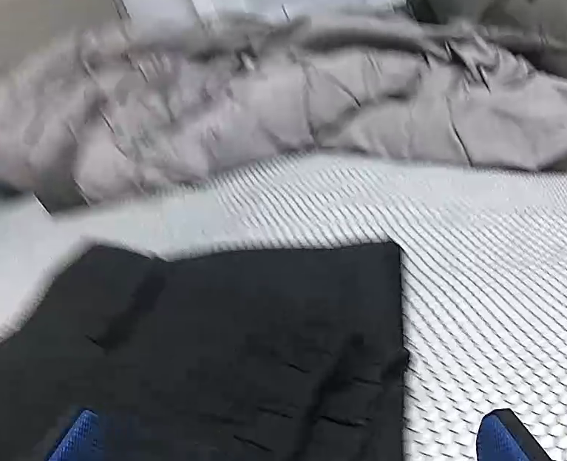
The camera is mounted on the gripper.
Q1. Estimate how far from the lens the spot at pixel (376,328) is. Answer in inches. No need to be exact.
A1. 10

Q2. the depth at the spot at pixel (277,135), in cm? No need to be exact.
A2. 66

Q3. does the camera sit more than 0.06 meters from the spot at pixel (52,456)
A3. Yes.

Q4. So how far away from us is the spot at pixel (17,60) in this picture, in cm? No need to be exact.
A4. 132

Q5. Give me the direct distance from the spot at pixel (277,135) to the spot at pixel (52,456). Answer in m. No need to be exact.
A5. 0.61

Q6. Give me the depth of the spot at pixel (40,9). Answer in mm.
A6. 1410

